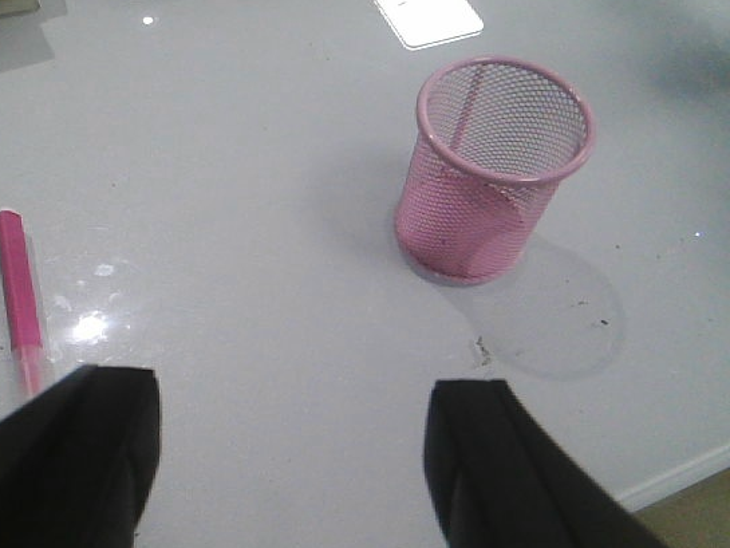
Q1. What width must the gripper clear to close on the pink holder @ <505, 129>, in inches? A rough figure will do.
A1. Somewhere near 3 in.

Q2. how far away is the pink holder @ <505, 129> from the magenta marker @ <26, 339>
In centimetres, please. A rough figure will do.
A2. About 29 cm apart.

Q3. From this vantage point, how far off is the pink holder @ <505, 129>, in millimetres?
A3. Roughly 378 mm from the viewpoint.

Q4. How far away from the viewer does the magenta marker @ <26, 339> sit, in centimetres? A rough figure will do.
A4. That's 35 cm.

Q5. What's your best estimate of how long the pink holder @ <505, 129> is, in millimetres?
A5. Maybe 124 mm.

